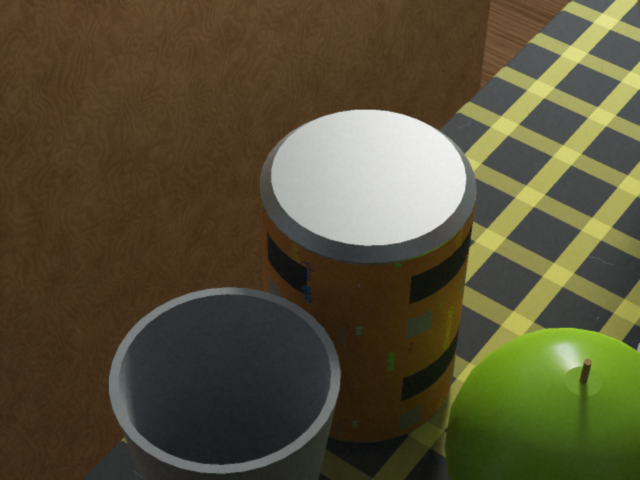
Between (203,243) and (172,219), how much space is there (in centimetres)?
5.0

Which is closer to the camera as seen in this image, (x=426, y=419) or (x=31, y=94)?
(x=426, y=419)

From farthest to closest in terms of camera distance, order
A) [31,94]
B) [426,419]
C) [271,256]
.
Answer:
[31,94] → [426,419] → [271,256]

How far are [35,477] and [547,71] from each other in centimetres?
40.3

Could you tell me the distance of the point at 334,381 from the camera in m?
0.403

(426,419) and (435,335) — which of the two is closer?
(435,335)

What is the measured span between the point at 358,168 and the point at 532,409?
0.099m

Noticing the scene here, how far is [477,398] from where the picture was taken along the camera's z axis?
1.402 feet

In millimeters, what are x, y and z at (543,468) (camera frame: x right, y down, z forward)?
(71, 72, 406)

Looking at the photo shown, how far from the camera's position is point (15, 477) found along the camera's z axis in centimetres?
77.9

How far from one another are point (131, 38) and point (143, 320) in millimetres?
292

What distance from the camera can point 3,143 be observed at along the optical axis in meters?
0.631

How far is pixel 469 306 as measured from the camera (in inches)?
21.24

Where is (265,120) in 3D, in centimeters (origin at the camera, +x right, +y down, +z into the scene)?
(-3.5, -7.8, 83.3)

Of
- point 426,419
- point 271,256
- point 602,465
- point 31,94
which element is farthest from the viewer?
point 31,94

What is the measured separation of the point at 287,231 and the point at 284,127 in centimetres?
44.3

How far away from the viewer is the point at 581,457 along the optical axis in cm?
40.3

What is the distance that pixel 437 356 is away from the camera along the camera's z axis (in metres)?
0.467

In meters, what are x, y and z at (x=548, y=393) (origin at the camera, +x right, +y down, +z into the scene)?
(0.074, 0.049, 0.414)

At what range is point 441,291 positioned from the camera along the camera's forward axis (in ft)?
1.439

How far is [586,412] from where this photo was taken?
409 mm

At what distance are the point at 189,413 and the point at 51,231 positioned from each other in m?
0.268

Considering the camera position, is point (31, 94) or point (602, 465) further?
point (31, 94)
